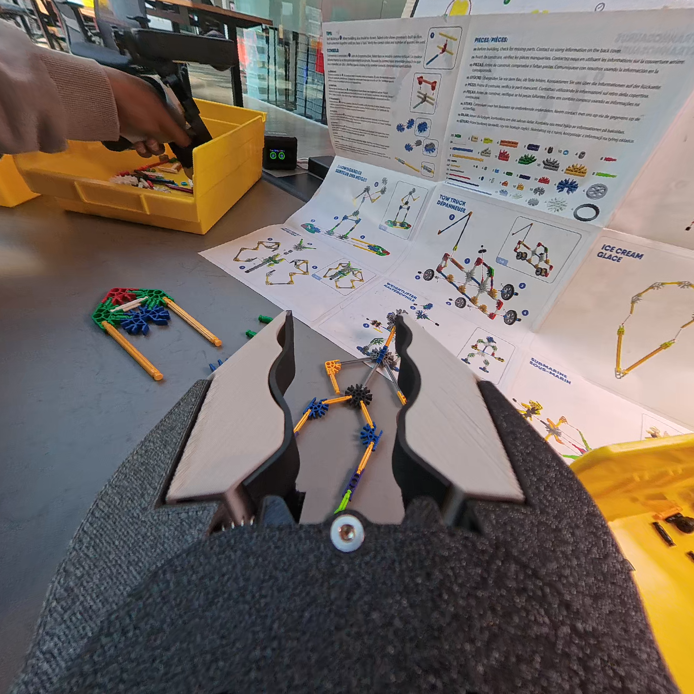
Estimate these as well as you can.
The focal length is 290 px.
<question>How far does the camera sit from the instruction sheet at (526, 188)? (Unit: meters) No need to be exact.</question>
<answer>It's about 0.31 m away.</answer>
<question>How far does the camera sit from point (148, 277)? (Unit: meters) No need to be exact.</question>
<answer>It's about 0.32 m away.</answer>
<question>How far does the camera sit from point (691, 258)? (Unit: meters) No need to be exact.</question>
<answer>It's about 0.26 m away.</answer>
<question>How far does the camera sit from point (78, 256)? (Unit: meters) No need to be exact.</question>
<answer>It's about 0.32 m away.</answer>
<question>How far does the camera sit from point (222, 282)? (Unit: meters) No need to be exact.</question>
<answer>It's about 0.33 m away.</answer>
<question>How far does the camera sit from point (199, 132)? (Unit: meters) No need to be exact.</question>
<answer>It's about 0.38 m away.</answer>
